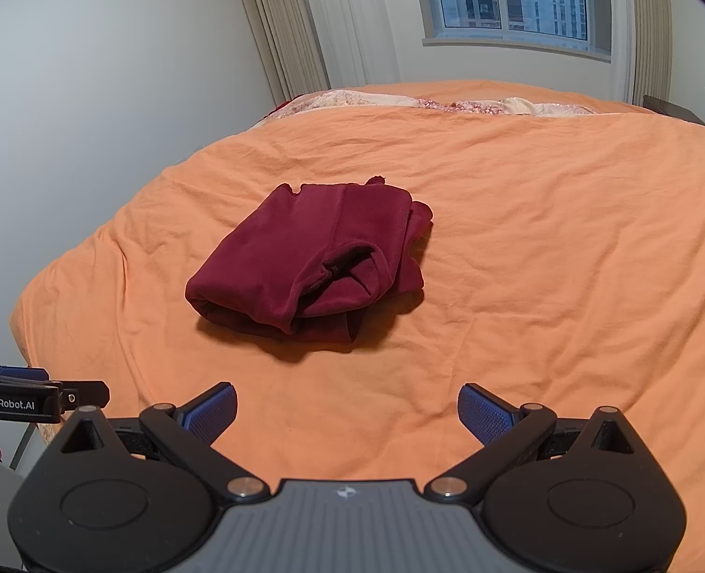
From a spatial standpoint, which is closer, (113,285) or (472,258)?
(472,258)

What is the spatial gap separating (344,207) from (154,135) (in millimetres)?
1884

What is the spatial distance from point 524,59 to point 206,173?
2401 mm

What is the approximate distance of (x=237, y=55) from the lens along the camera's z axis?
2128mm

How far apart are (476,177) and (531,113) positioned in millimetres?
400

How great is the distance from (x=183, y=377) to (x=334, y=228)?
0.841ft

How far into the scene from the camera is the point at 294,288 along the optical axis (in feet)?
1.153

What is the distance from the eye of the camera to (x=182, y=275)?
0.500 m

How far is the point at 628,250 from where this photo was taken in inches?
14.03

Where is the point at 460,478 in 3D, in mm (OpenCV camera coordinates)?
(21, 37, 58)

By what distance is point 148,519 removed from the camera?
40mm

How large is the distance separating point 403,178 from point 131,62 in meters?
1.927

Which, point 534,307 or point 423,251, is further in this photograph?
point 423,251

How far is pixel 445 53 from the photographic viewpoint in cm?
206.9

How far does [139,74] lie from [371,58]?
1665mm

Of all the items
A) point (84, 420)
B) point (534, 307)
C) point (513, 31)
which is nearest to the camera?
point (84, 420)

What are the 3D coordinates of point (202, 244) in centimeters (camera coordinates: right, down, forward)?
(-24.9, -7.1, 54.0)

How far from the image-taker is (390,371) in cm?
33.5

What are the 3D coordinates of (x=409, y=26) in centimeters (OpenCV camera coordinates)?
(41.4, -191.8, 200.7)

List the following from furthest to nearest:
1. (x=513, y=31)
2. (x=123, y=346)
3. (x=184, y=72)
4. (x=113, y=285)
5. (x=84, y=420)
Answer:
(x=513, y=31) → (x=184, y=72) → (x=113, y=285) → (x=123, y=346) → (x=84, y=420)

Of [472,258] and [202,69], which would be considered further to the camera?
[202,69]

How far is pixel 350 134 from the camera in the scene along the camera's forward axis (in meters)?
0.657

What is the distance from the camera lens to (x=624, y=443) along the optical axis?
2.41 inches
